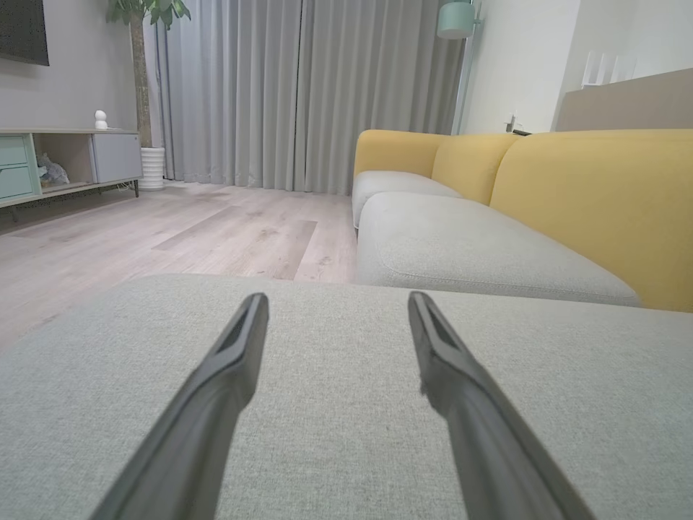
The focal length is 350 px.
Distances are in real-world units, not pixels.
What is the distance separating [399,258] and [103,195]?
2.74m

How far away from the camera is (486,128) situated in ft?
8.39

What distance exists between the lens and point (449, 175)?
229.3 centimetres

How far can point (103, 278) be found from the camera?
1275 mm

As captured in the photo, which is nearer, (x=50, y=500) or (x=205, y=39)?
(x=50, y=500)

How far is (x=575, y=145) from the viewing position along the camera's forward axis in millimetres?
1116

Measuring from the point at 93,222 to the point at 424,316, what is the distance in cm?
234.6

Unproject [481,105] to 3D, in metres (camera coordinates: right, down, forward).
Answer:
(1.014, -1.158, 2.700)

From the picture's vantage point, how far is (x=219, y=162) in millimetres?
3571

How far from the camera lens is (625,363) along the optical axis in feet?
1.11

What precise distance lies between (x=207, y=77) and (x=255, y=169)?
94.1 centimetres

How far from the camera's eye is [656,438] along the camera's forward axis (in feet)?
0.81

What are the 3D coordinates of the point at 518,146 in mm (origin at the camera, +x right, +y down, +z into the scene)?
(713, -472, 1488)

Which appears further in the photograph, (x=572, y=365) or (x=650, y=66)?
(x=650, y=66)

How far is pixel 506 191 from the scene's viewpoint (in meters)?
1.50

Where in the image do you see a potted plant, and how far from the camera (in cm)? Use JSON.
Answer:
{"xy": [144, 79], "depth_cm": 279.4}

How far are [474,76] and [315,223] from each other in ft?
6.12

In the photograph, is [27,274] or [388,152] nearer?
[27,274]
